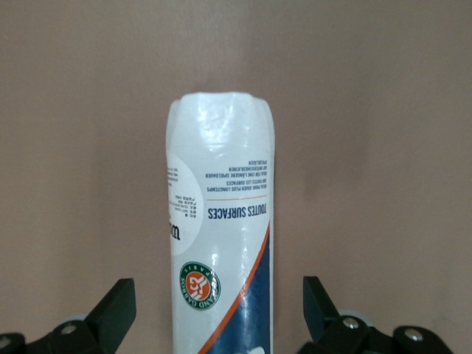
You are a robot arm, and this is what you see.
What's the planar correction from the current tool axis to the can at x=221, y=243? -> To line the gripper up with the can at x=221, y=243 in its own frame, it should move 0.1in to the right and 0.8in up.
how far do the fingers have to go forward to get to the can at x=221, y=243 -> The remaining forward travel before the fingers are even with the can at x=221, y=243 is 0.3in.
